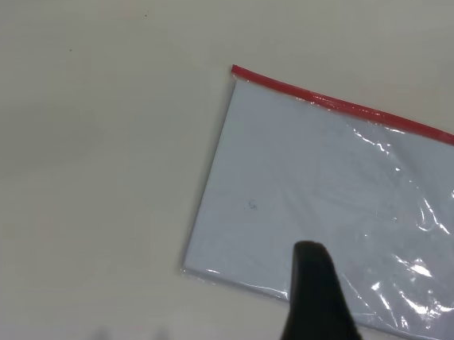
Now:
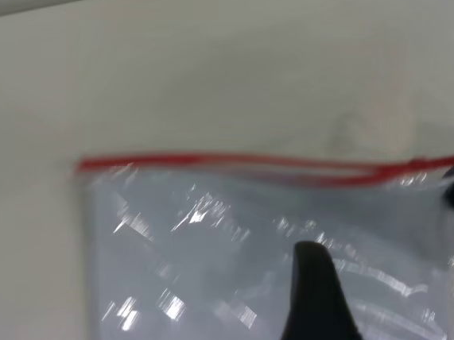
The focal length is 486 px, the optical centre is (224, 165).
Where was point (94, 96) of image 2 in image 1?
[235, 46]
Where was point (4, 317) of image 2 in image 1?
[150, 191]
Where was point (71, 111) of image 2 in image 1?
[217, 55]
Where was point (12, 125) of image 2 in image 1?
[173, 58]
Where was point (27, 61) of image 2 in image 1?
[190, 13]
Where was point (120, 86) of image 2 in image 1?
[257, 42]
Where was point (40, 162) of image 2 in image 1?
[189, 89]
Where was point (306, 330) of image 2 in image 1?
on the gripper
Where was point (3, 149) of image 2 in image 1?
[165, 75]
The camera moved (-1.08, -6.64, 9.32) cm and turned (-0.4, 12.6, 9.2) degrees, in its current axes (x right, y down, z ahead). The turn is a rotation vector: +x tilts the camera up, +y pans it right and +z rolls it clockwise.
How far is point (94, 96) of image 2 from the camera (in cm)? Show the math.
In image 1: (235, 46)
Lens distortion: small
Corrected for the turn = (235, 46) rotated by (0.4, -12.6, -9.2) degrees = (107, 48)
Disparity in y = 48 − 96 = -48 px
Pixels from centre = 48 − 165 = -117 px
Depth = (focal length × move down − pixels from centre × move ahead) ÷ disparity = (486 × (-6.64) − (-117) × 9.32) ÷ (-48) = (-3227.04 − (-1090.44)) ÷ (-48) = -2136.6 ÷ (-48) = 44.5 cm
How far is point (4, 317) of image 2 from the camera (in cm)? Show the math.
In image 1: (150, 191)
Lens distortion: small
Corrected for the turn = (150, 191) rotated by (0.4, -12.6, -9.2) degrees = (41, 210)
Disparity in y = 210 − 317 = -107 px
Pixels from centre = 210 − 165 = 45 px
Depth = (focal length × move down − pixels from centre × move ahead) ÷ disparity = (486 × (-6.64) − 45 × 9.32) ÷ (-107) = (-3227.04 − 419.4) ÷ (-107) = -3646.44 ÷ (-107) = 34.1 cm
